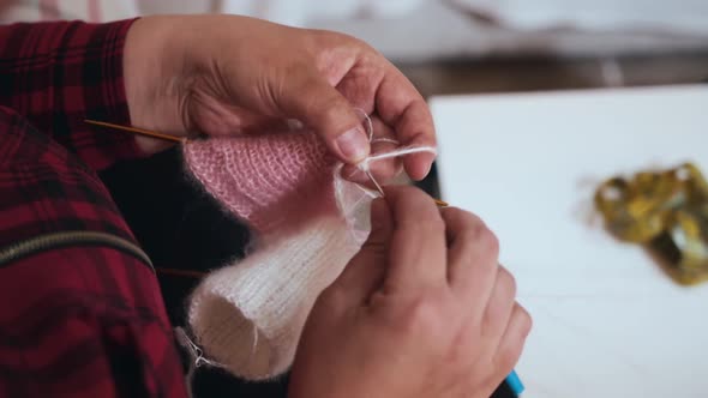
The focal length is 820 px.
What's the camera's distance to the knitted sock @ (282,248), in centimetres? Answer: 40.1 cm
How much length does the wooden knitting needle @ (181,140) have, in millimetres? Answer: 189 mm
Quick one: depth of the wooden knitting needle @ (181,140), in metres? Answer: 0.422 m
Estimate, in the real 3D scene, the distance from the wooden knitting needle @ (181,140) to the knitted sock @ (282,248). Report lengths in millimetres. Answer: 79 mm
